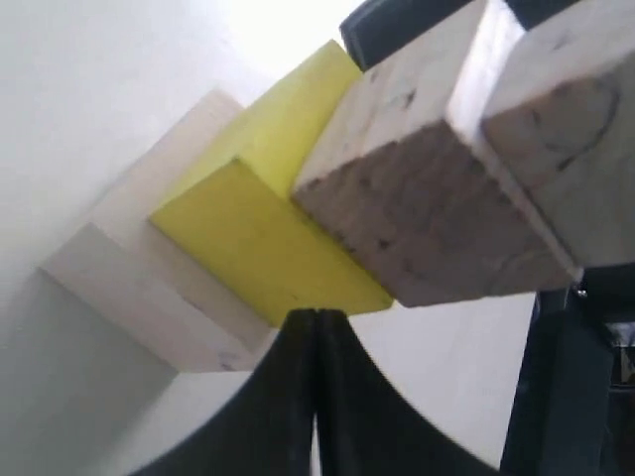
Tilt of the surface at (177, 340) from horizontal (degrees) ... 89
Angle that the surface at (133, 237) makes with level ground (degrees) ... 5
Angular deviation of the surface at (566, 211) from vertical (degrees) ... 3
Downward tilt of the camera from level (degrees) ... 49
